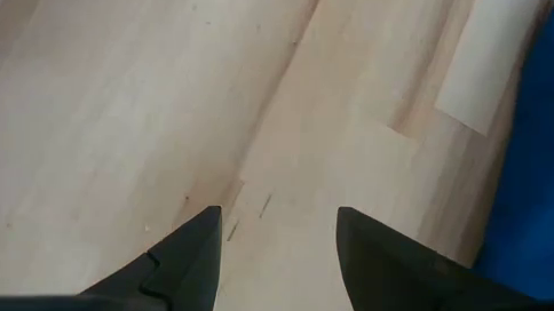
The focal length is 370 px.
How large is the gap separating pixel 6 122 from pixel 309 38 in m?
0.16

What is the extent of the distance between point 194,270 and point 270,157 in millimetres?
134

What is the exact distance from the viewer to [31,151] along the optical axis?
166 millimetres

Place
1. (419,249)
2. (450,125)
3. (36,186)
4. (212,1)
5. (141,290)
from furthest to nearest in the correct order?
(450,125) → (212,1) → (36,186) → (419,249) → (141,290)

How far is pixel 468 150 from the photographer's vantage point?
0.778 feet

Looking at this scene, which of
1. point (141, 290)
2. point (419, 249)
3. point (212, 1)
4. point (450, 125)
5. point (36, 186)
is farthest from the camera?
point (450, 125)

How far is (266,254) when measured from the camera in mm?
197

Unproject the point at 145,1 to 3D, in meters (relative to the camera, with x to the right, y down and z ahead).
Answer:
(-0.067, -0.078, 0.183)

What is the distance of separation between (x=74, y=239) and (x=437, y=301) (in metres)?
0.16

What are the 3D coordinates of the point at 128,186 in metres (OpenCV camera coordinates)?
(-0.073, 0.016, 0.178)

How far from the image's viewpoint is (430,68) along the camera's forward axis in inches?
9.11

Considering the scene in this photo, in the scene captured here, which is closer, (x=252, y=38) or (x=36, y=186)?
(x=36, y=186)

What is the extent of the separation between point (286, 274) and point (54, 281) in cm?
11.5

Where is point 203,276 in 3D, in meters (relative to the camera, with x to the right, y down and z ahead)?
(-0.015, 0.025, 0.076)

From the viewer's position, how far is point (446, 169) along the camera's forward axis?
232 millimetres

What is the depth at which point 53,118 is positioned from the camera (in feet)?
0.56

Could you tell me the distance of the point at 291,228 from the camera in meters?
0.20

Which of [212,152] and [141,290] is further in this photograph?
[212,152]

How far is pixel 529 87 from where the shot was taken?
23.8 cm

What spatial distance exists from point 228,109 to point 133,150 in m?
0.05

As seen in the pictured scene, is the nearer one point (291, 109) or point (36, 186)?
point (36, 186)

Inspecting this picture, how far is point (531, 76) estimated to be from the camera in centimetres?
23.9
